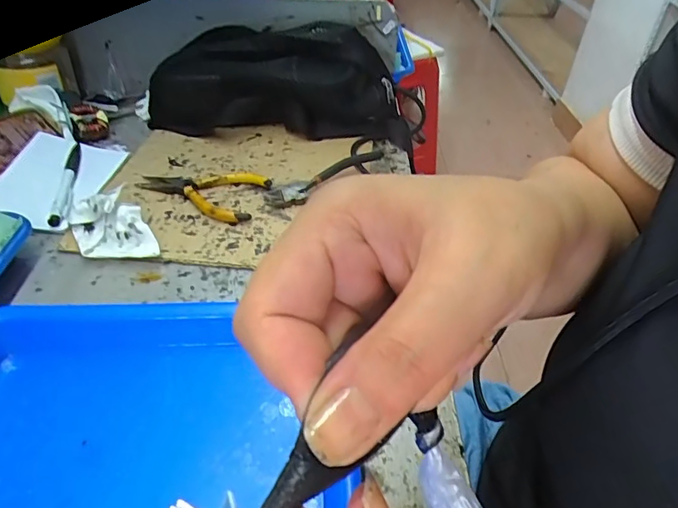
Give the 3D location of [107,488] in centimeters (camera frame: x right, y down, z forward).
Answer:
(-12.6, 12.8, 26.3)

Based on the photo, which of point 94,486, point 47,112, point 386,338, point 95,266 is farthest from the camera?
point 47,112

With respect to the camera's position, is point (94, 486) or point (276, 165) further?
point (276, 165)

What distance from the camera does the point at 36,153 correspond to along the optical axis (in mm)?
500

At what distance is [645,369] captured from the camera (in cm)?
18.8

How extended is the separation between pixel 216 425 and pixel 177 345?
6.0cm

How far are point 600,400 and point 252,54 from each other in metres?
0.492

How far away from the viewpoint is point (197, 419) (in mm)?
293

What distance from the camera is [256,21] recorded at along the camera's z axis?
21.34 inches

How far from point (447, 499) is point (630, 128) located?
0.723 ft

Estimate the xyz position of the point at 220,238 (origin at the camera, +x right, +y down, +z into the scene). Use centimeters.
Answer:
(-10.3, -1.3, 41.8)

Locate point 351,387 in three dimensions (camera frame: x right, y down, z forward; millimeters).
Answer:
(3, 31, 112)

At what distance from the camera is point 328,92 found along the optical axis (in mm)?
531

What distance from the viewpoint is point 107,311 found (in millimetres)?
326

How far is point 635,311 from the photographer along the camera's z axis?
0.635 feet

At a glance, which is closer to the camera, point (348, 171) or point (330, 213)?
point (330, 213)

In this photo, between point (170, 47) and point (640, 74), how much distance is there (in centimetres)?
57.8

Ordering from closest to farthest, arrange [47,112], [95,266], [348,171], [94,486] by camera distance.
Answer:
[94,486] → [95,266] → [348,171] → [47,112]

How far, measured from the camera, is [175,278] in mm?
387

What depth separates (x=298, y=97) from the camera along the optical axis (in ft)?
1.748

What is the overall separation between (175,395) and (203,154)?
0.978ft

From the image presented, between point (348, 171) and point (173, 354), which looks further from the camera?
point (348, 171)

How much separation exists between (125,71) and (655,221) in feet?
2.111
